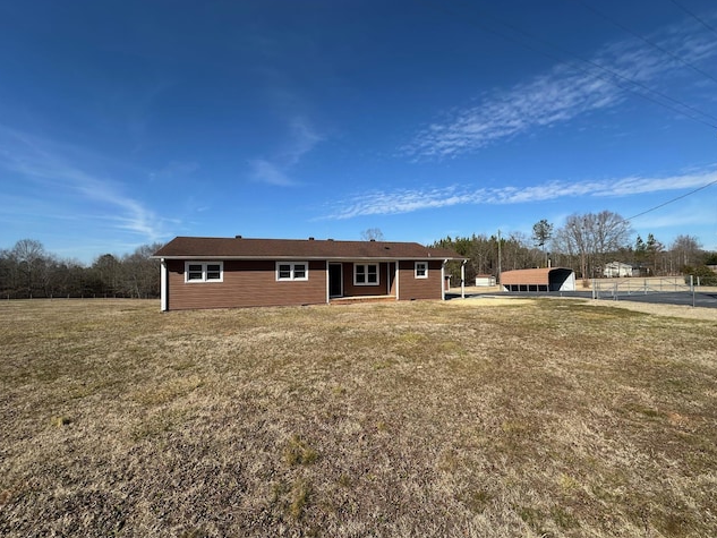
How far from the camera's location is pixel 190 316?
1294 centimetres

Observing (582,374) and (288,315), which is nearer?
(582,374)

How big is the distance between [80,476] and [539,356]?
24.0ft

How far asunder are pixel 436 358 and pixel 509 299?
50.3 feet

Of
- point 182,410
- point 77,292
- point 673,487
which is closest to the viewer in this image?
point 673,487

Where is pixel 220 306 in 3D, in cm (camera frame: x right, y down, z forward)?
(-650, 178, 1555)

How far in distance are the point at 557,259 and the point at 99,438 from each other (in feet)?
232

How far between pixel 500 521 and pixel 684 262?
94.9 meters

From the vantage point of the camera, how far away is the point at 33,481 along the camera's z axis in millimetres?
2857

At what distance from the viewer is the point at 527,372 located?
583 cm

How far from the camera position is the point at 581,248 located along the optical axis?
55554 millimetres

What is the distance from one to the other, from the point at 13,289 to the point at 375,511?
4544cm

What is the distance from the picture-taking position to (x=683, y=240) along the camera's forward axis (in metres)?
73.9

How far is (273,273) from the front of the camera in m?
16.6

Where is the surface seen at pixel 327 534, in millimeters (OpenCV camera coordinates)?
(-217, 1871, 2333)

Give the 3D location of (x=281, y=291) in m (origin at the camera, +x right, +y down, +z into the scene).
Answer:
(-3.89, 1.16, 16.66)

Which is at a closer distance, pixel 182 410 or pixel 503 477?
pixel 503 477

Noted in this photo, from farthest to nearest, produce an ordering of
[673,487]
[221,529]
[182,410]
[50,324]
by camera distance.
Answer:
1. [50,324]
2. [182,410]
3. [673,487]
4. [221,529]

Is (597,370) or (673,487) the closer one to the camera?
(673,487)

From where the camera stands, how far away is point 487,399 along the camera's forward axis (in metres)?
4.64

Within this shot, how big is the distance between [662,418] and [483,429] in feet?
7.73

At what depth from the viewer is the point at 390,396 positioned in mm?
4742

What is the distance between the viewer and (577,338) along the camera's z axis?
856 cm
